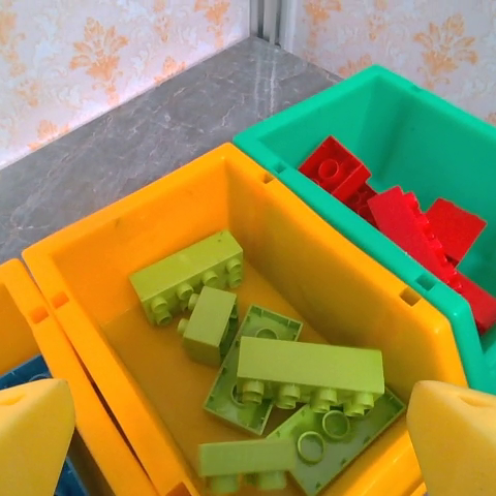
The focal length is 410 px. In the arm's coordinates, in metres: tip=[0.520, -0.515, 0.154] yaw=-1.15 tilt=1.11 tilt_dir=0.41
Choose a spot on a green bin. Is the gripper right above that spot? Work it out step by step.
Green bin: at (488, 135)
Going straight down, the gripper lands at: (238, 461)
Error right in the picture ≈ 0.138 m
Error up in the picture ≈ 0.154 m
Picture right, in the arm's axes = (cos(yaw), sin(yaw)) = (cos(-1.15), sin(-1.15)) = (0.408, -0.913)
Picture up, in the arm's axes = (-sin(yaw), cos(yaw)) = (0.913, 0.408)
Move = error right * picture right + error up * picture up = 0.138 * (0.408, -0.913) + 0.154 * (0.913, 0.408) = (0.197, -0.063) m
New position = tip + move = (0.520, -0.515) + (0.197, -0.063) = (0.717, -0.578) m
Length of the move = sqrt(0.197^2 + (-0.063)^2) = 0.207 m
Lined up (within 0.02 m)? 0.207 >= 0.02, so no
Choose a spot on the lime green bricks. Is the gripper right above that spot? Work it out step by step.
Lime green bricks: at (307, 366)
Going straight down, the gripper lands at: (238, 461)
Error right in the picture ≈ 0.030 m
Error up in the picture ≈ 0.038 m
Picture right, in the arm's axes = (cos(yaw), sin(yaw)) = (cos(-1.15), sin(-1.15)) = (0.408, -0.913)
Picture up, in the arm's axes = (-sin(yaw), cos(yaw)) = (0.913, 0.408)
Move = error right * picture right + error up * picture up = 0.030 * (0.408, -0.913) + 0.038 * (0.913, 0.408) = (0.047, -0.012) m
New position = tip + move = (0.520, -0.515) + (0.047, -0.012) = (0.567, -0.527) m
Length of the move = sqrt(0.047^2 + (-0.012)^2) = 0.049 m
Lined up (within 0.02 m)? 0.049 >= 0.02, so no
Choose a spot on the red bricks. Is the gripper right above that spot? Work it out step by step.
Red bricks: at (415, 221)
Going straight down, the gripper lands at: (238, 461)
Error right in the picture ≈ 0.091 m
Error up in the picture ≈ 0.107 m
Picture right, in the arm's axes = (cos(yaw), sin(yaw)) = (cos(-1.15), sin(-1.15)) = (0.408, -0.913)
Picture up, in the arm's axes = (-sin(yaw), cos(yaw)) = (0.913, 0.408)
Move = error right * picture right + error up * picture up = 0.091 * (0.408, -0.913) + 0.107 * (0.913, 0.408) = (0.135, -0.039) m
New position = tip + move = (0.520, -0.515) + (0.135, -0.039) = (0.655, -0.554) m
Length of the move = sqrt(0.135^2 + (-0.039)^2) = 0.141 m
Lined up (within 0.02 m)? 0.141 >= 0.02, so no
